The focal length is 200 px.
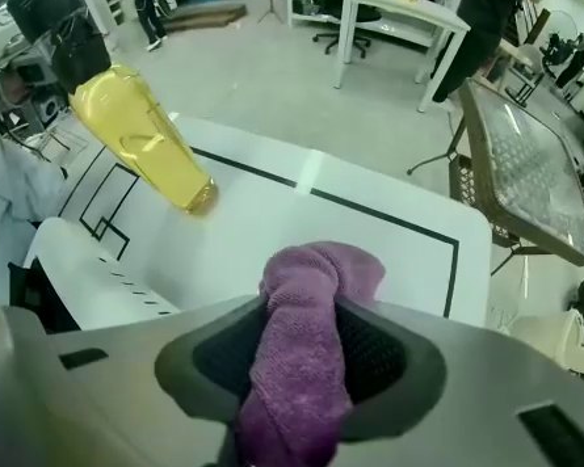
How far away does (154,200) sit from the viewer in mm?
198

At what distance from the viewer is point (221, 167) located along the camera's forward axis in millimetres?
206

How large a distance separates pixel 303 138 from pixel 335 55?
1.291 m

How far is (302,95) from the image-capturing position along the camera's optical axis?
1338 mm

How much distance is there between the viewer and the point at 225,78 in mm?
1451

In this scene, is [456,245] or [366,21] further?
[366,21]

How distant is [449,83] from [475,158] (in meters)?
1.232

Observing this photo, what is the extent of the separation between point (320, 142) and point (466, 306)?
1238 millimetres

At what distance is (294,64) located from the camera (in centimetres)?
147.5

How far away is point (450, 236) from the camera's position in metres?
0.170

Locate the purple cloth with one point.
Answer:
(314, 286)

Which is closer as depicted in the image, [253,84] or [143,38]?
[253,84]

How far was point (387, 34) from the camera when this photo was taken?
170.9 centimetres

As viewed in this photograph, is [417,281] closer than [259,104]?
Yes

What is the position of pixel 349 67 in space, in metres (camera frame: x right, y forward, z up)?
(0.553, 1.446, 1.578)

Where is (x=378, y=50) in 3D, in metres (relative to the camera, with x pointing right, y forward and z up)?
(1.001, 1.564, 2.073)

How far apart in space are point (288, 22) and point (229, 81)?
1533 millimetres

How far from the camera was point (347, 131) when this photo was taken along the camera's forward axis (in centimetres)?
121.0
